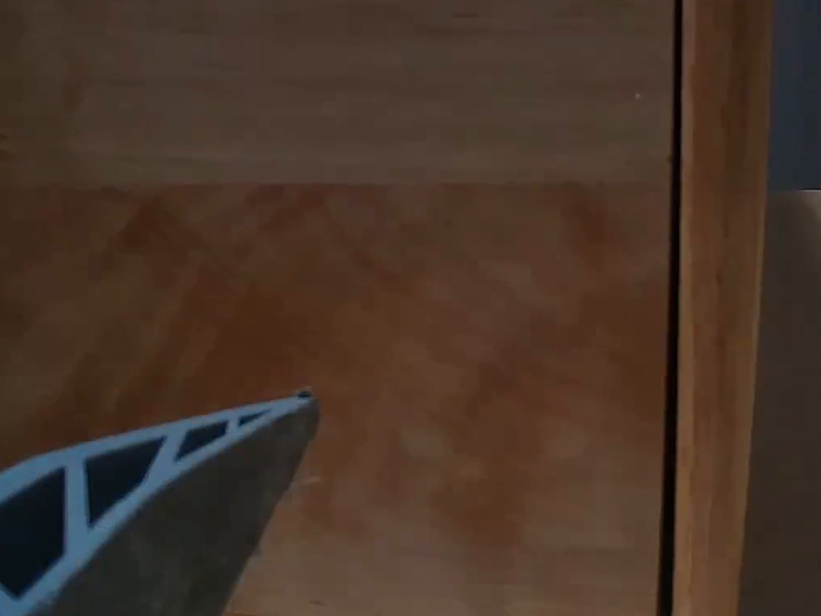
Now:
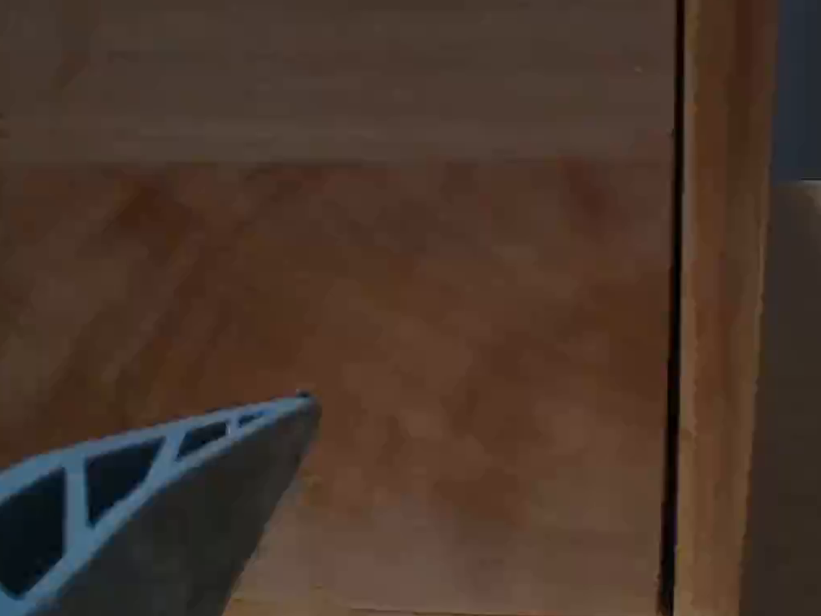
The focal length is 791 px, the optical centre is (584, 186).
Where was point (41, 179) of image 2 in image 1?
[46, 200]
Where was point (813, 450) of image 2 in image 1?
[811, 463]
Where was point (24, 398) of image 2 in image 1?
[27, 415]
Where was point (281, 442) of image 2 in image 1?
on the gripper
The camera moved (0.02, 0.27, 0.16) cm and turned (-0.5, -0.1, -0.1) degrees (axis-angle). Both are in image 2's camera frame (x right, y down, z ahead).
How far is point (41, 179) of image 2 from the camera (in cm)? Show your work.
Same point in image 1: (46, 200)
Lens distortion: too large to triangulate
Depth: about 13.3 cm
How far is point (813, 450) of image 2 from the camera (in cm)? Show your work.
Same point in image 1: (811, 463)
Lens distortion: small
Corrected for the turn = (811, 463) rotated by (0.5, 0.1, 0.1) degrees = (811, 456)
Shift in y = 456 - 450 = 6 px, too small to triangulate
Depth: about 23.8 cm
